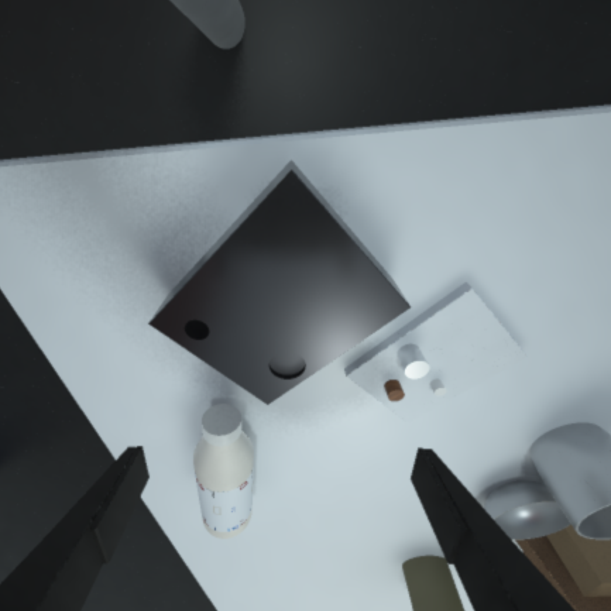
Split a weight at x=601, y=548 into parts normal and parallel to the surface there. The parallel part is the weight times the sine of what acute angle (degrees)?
90
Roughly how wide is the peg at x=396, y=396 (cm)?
1.2
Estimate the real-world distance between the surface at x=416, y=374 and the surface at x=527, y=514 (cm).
29.5
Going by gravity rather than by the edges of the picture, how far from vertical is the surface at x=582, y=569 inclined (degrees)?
1
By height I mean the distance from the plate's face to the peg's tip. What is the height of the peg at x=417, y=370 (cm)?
1.8
